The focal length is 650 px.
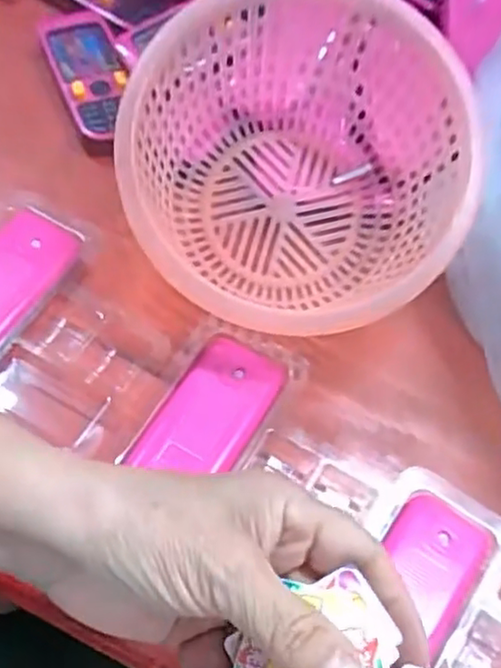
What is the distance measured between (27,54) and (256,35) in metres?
0.151

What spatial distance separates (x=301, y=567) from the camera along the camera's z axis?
0.213 metres

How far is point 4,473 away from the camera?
0.643 ft

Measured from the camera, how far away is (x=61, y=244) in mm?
366

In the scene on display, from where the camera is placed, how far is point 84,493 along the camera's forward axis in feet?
0.643

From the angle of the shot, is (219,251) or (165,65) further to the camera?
(219,251)

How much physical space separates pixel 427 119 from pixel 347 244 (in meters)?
0.070

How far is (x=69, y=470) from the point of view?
19.9 cm

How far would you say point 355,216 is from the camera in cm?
39.8

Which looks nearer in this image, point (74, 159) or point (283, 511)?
point (283, 511)

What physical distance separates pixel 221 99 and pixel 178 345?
0.142 metres

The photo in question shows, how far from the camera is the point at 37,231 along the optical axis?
14.58 inches

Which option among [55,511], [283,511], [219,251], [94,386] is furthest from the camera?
[219,251]

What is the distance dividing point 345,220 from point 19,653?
713 millimetres

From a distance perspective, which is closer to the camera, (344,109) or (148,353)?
(148,353)

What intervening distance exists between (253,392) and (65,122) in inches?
8.23

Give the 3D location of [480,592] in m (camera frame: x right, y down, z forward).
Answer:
(0.107, 0.121, 0.296)

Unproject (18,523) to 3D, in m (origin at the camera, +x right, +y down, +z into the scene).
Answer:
(-0.074, 0.060, 0.195)

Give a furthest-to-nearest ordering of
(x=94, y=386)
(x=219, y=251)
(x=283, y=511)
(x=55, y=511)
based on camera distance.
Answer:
(x=219, y=251)
(x=94, y=386)
(x=283, y=511)
(x=55, y=511)

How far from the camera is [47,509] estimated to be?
0.192 metres

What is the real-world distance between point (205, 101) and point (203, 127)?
0.013 m

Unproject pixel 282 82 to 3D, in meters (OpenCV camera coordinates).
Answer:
(0.015, -0.132, 0.400)

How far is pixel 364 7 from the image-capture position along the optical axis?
360 mm
